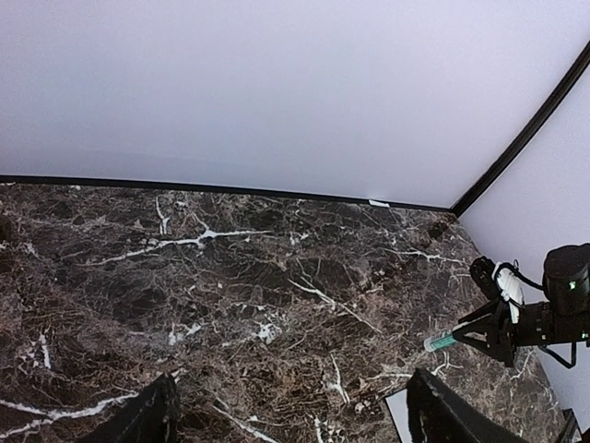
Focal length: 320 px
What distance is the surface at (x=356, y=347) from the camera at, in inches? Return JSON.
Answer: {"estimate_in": 16.6}
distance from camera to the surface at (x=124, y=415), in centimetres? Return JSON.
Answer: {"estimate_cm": 6.4}
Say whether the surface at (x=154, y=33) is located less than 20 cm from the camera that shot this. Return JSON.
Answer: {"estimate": false}
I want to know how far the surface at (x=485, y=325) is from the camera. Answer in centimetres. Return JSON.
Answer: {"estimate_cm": 35.0}
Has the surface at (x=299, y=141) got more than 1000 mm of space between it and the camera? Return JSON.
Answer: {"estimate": false}
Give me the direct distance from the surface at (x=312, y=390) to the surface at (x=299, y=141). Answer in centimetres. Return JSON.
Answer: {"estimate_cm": 38.6}
